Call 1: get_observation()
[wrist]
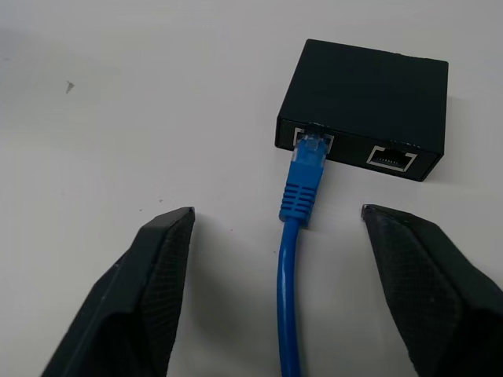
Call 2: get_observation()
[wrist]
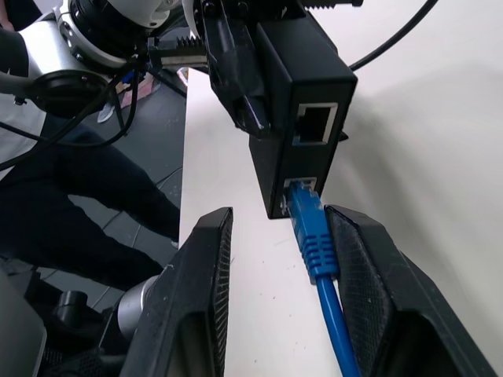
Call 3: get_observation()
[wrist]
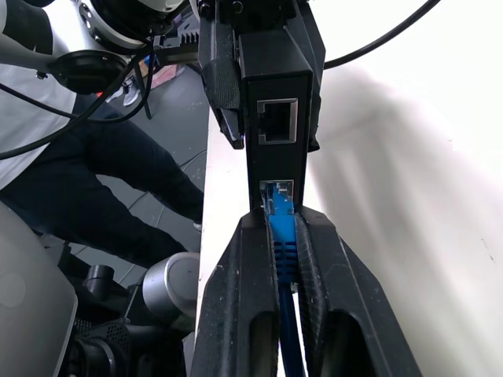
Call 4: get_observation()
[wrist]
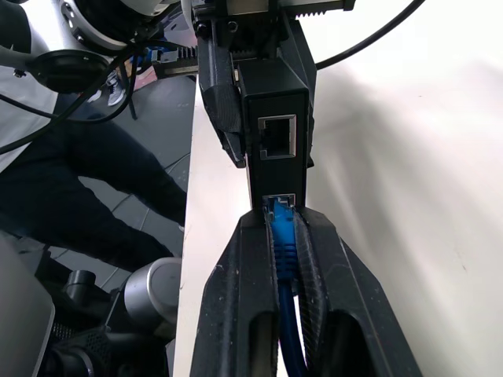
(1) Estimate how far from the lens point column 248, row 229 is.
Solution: roughly 0.077 metres
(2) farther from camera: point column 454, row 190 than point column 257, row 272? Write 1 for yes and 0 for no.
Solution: 1
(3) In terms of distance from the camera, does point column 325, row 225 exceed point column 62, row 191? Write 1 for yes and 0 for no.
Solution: 0
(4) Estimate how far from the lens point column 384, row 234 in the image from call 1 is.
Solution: roughly 0.086 metres
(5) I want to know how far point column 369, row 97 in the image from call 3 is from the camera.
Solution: roughly 0.243 metres
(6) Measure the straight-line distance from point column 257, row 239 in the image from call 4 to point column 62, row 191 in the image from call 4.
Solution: roughly 0.712 metres
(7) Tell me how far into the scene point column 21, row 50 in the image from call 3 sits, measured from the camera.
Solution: roughly 0.246 metres
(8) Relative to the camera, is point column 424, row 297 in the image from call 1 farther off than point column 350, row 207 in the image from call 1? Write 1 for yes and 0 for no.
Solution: 0
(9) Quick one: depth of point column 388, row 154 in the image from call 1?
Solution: roughly 0.108 metres
